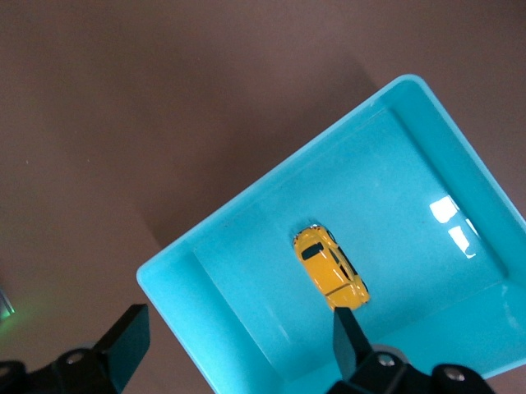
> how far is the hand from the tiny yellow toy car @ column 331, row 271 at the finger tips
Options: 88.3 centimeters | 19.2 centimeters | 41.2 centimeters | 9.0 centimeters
19.2 centimeters
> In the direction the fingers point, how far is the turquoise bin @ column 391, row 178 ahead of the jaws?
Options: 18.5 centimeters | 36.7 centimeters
18.5 centimeters
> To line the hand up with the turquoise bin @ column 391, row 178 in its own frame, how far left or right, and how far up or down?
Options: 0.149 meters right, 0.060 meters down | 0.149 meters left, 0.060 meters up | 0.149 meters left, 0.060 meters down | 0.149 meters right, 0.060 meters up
0.149 meters right, 0.060 meters up
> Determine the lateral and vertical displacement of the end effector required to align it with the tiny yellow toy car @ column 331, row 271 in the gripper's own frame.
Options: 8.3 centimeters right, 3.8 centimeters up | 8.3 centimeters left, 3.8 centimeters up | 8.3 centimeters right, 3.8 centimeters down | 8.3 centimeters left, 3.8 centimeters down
8.3 centimeters right, 3.8 centimeters down
